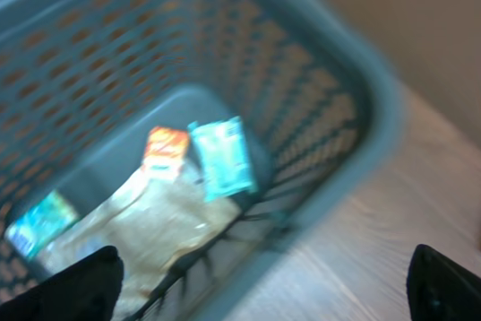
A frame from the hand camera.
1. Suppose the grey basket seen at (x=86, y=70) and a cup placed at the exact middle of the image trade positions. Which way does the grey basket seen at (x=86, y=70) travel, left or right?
Right
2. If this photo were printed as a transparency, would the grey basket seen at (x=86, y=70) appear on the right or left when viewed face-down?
Right
